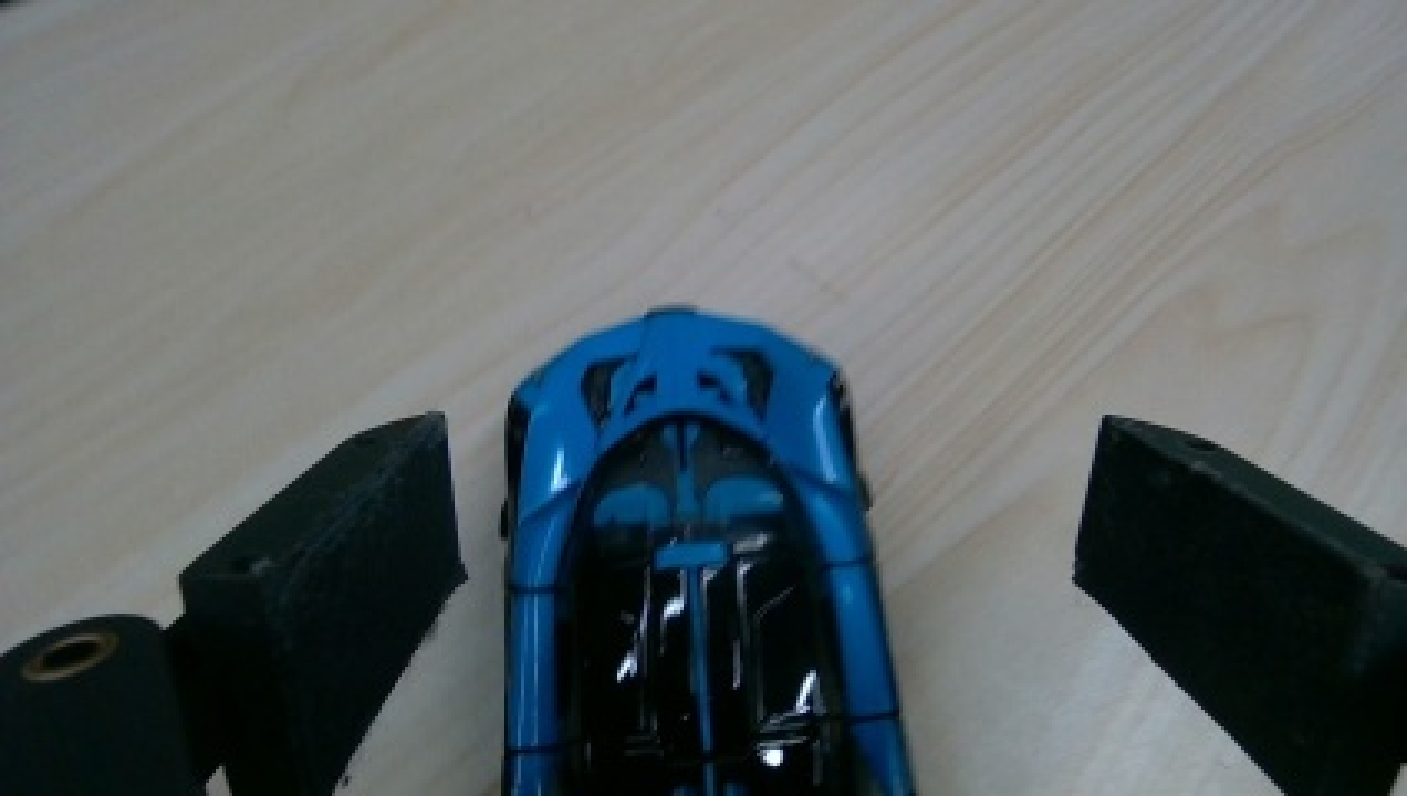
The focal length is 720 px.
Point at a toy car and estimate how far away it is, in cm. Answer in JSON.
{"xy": [701, 668], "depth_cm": 10.6}
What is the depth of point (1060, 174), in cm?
20.1
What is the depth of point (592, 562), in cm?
11.7
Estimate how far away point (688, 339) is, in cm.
14.1
